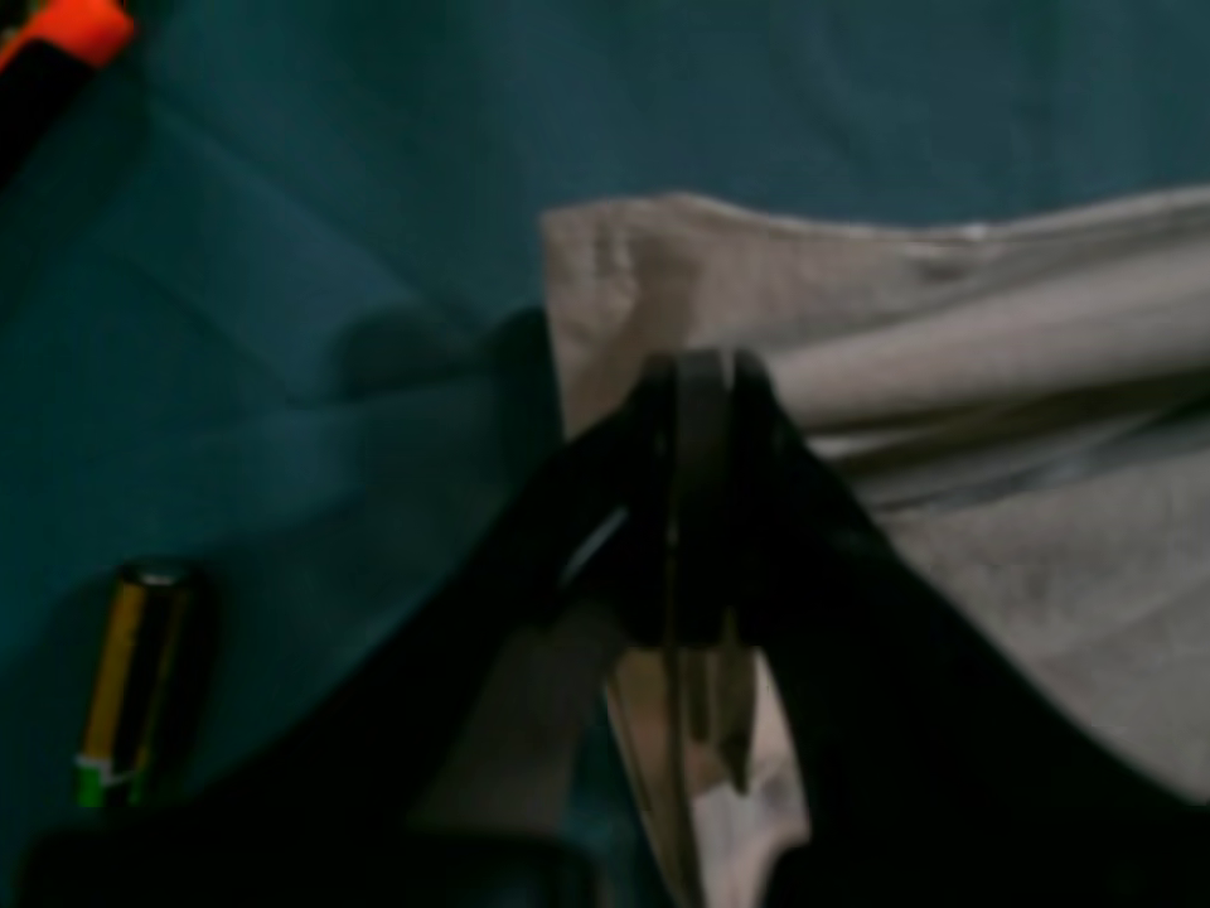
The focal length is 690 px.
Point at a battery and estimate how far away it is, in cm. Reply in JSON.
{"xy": [136, 682], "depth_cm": 13.9}
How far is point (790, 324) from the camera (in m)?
0.151
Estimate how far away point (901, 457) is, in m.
0.166
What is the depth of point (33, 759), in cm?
14.6
